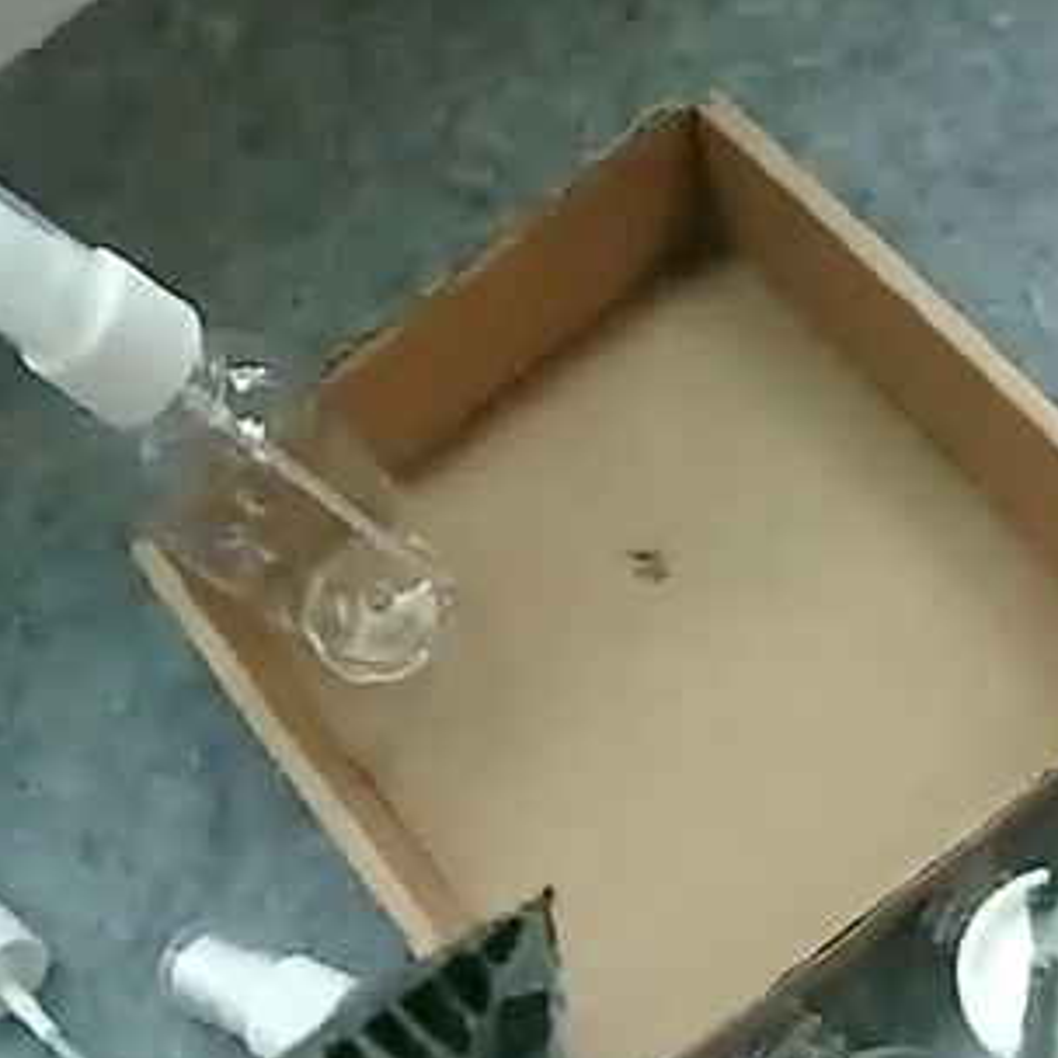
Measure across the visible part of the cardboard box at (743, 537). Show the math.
True size ≈ 15.3 cm
Endpoints: (346, 848), (987, 346)
Apparent size = √((987 - 346)² + (848 - 346)²) = 814 px
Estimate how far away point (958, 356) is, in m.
0.301
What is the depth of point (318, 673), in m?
0.350
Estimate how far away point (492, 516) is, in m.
0.353
